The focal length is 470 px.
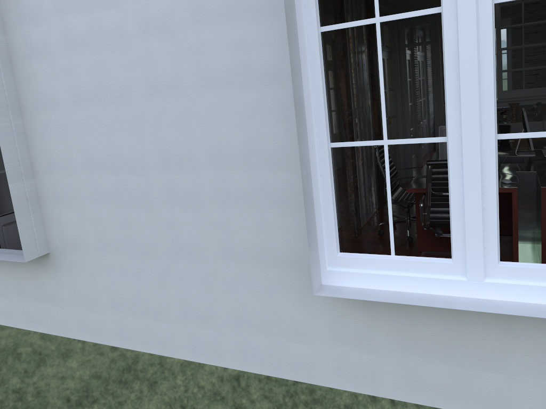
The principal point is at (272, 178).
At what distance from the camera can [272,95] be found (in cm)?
249

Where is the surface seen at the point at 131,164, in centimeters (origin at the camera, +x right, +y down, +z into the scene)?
(-91, -9, 302)

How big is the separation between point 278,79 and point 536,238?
3.24 m

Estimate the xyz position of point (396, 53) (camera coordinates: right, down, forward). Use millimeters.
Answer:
(1908, -1928, 7297)

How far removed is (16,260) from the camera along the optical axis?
346 cm

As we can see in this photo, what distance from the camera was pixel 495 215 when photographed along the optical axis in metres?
2.03

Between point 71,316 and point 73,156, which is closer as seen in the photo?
point 73,156

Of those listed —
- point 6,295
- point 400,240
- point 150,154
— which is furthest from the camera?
point 400,240

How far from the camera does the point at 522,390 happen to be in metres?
2.25

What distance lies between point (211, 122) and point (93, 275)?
5.12 feet

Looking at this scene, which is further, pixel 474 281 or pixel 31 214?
pixel 31 214

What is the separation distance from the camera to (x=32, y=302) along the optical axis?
378cm

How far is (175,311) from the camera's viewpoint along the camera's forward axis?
312 cm

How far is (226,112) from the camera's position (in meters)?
2.64

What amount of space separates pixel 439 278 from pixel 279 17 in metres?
1.49

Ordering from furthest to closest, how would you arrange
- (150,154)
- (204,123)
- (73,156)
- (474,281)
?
(73,156), (150,154), (204,123), (474,281)

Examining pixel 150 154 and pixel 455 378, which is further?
pixel 150 154

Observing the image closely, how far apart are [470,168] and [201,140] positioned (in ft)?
4.81

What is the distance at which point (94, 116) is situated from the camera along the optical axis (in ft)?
10.1

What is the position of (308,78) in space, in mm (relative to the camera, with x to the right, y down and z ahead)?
(169, -474, 2245)

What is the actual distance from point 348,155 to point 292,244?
8.67 ft

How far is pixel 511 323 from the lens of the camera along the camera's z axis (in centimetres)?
221

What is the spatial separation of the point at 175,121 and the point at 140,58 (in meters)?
0.43
